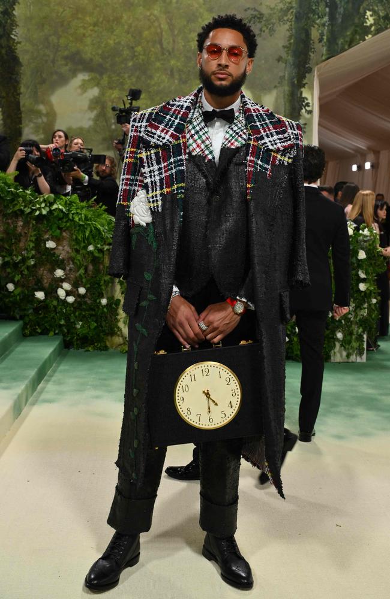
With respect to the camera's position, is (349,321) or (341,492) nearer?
(341,492)

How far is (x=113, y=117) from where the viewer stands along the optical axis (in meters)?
12.9

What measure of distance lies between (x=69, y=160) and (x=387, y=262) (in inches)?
128

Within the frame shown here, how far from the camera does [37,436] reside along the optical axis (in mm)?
3771

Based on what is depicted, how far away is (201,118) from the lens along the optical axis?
2.06 metres

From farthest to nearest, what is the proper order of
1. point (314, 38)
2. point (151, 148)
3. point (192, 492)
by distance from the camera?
point (314, 38) → point (192, 492) → point (151, 148)

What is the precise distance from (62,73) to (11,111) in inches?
50.2

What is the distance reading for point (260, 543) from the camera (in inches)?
101

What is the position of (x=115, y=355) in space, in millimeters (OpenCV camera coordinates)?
(-718, 507, 5930)

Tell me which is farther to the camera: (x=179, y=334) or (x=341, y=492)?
(x=341, y=492)

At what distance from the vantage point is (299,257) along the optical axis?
2129 millimetres

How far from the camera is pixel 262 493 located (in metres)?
3.07

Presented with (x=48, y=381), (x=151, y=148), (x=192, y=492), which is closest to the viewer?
(x=151, y=148)

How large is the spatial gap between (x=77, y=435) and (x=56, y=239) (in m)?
2.59

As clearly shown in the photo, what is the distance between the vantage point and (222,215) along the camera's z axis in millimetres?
2014

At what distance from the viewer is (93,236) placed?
19.4ft

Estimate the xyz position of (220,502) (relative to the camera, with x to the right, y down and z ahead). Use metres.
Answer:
(0.09, 0.69, 2.23)

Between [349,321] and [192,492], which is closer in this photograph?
[192,492]

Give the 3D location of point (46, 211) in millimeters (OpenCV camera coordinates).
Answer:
(-1319, -781, 5832)

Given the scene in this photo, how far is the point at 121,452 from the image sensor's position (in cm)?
217

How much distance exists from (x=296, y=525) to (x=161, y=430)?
40.6 inches

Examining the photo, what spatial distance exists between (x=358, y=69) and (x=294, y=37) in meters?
1.43

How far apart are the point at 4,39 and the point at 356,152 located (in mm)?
12798
